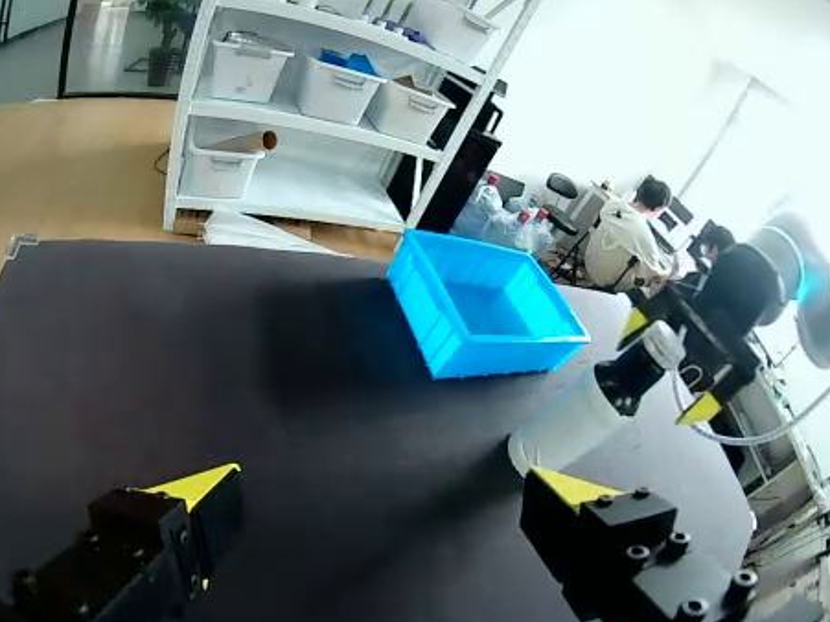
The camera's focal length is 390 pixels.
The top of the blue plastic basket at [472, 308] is 7.3 centimeters above the table.
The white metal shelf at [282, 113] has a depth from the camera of 117.6 centimeters.
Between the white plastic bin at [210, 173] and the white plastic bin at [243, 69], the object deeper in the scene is the white plastic bin at [210, 173].
